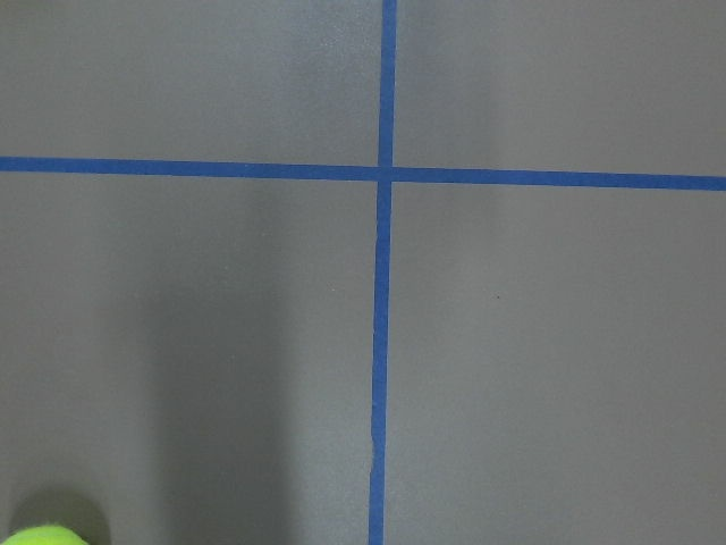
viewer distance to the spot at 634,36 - 37.7 cm
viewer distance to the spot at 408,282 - 37.1 cm
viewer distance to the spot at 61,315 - 36.3 cm
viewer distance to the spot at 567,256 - 37.4 cm
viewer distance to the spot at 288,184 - 36.9 cm
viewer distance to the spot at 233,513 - 36.5 cm
